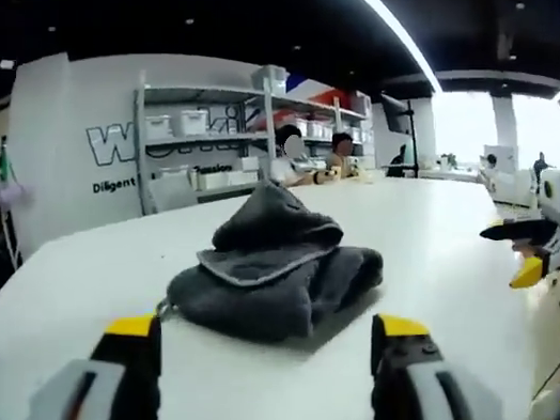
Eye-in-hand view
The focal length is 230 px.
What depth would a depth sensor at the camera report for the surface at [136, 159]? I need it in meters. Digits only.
2.14
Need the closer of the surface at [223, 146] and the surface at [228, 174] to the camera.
surface at [228, 174]
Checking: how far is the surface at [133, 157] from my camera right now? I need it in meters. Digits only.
2.13
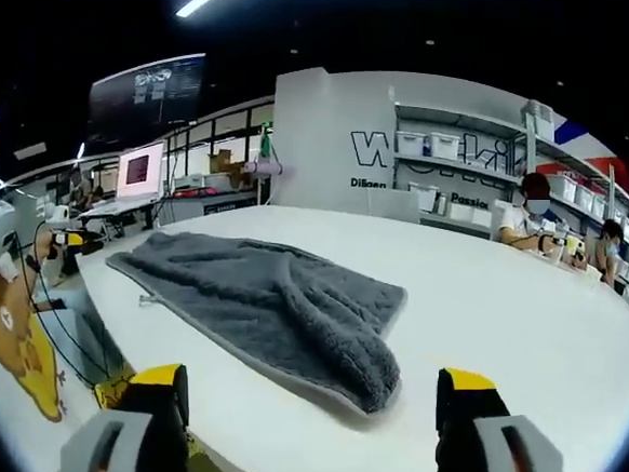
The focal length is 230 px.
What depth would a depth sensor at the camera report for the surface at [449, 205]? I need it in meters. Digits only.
2.03
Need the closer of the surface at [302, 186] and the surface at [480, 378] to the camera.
surface at [480, 378]
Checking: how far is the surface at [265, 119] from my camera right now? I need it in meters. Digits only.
3.77
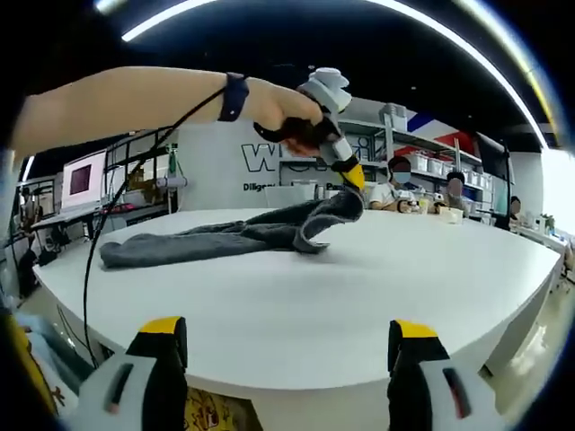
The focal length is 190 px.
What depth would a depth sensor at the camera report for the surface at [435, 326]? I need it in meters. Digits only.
0.14
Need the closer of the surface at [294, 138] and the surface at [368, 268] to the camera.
surface at [294, 138]
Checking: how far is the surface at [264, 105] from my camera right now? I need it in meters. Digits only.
0.18
